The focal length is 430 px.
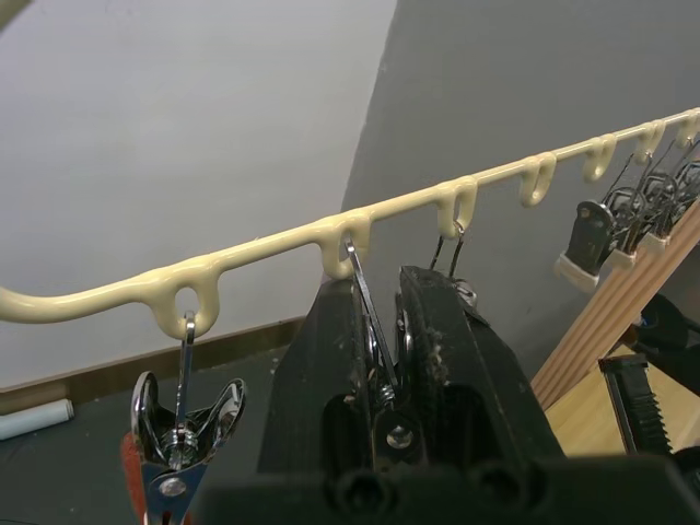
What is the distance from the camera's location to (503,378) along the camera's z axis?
0.066 meters

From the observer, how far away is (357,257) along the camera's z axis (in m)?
0.107

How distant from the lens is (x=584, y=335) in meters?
0.468

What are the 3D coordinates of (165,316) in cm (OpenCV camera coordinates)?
(-4.3, 1.3, 9.8)

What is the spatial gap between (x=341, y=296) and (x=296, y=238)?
23 millimetres

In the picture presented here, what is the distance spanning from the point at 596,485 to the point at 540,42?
72.7 cm

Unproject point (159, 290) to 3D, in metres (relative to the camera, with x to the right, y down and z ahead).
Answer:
(-0.044, 0.007, 0.096)

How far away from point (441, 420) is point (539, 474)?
0.70 inches

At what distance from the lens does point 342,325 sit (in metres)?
0.078

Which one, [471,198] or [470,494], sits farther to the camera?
[471,198]

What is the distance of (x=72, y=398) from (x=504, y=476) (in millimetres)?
1076

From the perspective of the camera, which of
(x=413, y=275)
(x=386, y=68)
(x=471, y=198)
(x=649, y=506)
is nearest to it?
(x=649, y=506)

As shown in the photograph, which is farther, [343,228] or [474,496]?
[343,228]

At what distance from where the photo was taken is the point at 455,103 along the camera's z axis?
2.516 ft

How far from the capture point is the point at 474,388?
64 millimetres

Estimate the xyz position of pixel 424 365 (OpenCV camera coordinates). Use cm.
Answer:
(1.1, 1.7, 7.0)

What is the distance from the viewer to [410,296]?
8.8 centimetres

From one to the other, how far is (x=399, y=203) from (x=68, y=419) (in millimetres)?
1013

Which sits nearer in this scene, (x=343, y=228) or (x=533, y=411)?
(x=533, y=411)

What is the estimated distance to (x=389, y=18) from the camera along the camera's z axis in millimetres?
841

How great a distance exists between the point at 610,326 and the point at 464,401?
0.444m

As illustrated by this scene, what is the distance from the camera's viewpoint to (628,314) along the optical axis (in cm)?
42.0

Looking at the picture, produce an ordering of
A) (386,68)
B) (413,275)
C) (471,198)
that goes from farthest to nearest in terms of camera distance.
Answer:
(386,68) → (471,198) → (413,275)
